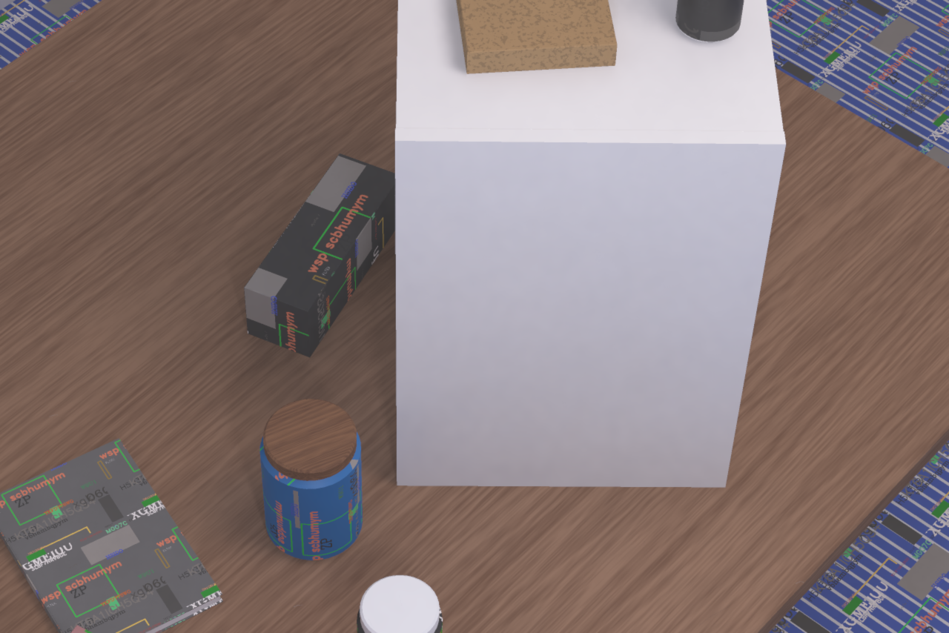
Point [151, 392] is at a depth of 7 feet.
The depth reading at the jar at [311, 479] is 7 feet.
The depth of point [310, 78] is 8 feet.
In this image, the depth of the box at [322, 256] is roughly 7 feet.
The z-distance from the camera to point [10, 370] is 7 feet.
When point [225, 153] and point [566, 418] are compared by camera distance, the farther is point [225, 153].
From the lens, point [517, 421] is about 7 feet away.
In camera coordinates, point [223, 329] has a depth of 8 feet.
